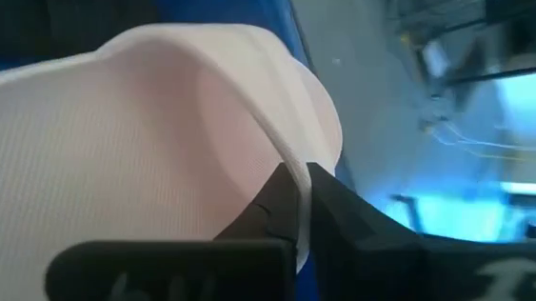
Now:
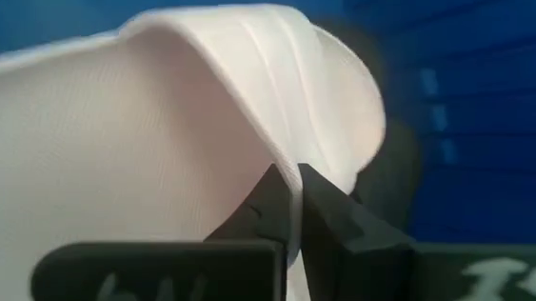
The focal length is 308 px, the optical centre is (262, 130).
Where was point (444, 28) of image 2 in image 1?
hidden
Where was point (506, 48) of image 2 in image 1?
hidden
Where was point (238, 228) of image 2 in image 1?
on the gripper
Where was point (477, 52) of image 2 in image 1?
hidden
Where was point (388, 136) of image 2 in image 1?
hidden
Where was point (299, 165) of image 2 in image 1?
on the gripper
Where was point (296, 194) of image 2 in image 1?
on the gripper
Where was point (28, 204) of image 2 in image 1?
out of view
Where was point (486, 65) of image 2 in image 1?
hidden
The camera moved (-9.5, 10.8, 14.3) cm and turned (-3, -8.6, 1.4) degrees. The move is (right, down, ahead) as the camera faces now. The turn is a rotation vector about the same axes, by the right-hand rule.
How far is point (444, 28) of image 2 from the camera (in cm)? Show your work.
Same point in image 1: hidden, so can't triangulate
Depth by eye ≈ 23.6 cm
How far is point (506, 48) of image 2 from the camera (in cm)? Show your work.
Same point in image 1: hidden, so can't triangulate
Depth by eye ≈ 21.2 cm
